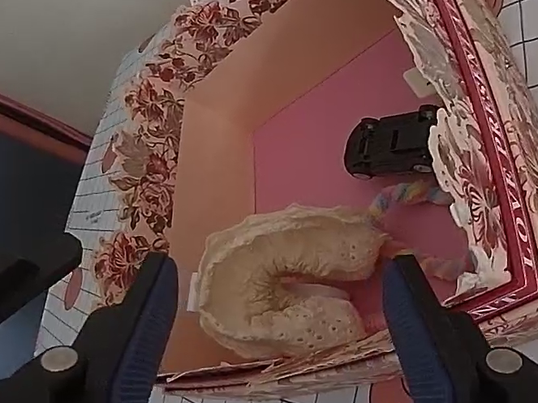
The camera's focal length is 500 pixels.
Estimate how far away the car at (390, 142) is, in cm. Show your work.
Physical size ≈ 3.6 cm
Endpoints: (389, 177), (391, 115)
Size in the image = sqrt((391 - 389)^2 + (177 - 115)^2) = 62 px
Distance = focal length * physical size / size in the image = 500 * 3.6 / 62 = 29.0 cm
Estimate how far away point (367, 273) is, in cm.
24.8
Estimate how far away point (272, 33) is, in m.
0.351
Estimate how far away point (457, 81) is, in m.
0.160
